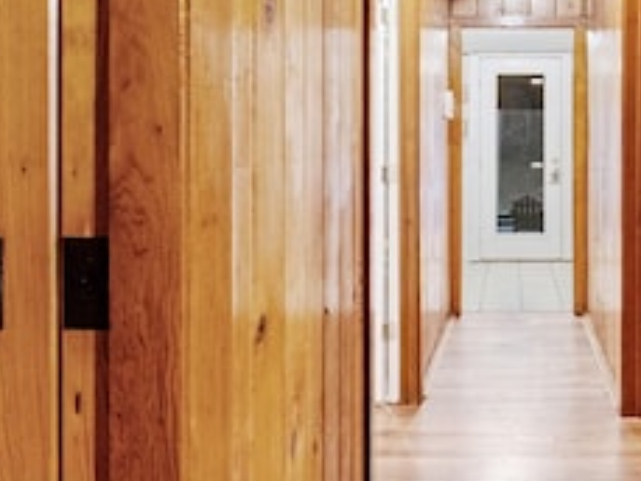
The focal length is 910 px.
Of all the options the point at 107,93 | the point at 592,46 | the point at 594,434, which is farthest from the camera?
the point at 592,46

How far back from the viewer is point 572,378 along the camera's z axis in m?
4.51

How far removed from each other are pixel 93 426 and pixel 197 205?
31cm

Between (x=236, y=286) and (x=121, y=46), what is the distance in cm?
47

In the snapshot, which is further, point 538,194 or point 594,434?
point 538,194

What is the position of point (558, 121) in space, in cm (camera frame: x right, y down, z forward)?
(240, -119, 886)

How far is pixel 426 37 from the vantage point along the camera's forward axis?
4.79 m

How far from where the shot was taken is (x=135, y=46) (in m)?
1.21

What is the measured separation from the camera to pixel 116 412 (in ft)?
4.14

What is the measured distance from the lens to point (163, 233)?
4.04 feet

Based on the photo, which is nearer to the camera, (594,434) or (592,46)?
(594,434)

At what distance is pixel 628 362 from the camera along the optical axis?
3855 millimetres

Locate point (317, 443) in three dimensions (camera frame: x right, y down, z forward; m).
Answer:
(0.01, 0.49, 2.31)

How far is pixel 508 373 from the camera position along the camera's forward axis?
4.69 m

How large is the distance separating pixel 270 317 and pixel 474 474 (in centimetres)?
183

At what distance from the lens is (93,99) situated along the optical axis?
124 cm

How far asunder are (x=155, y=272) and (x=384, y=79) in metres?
3.24

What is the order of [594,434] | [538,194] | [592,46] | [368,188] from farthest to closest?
[538,194]
[592,46]
[594,434]
[368,188]

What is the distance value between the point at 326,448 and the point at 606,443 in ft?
5.33

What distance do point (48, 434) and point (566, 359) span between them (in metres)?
4.02

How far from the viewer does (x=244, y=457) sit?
1644 millimetres

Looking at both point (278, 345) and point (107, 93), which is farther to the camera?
point (278, 345)

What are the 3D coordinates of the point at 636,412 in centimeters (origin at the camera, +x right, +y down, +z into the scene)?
(138, 76, 384)
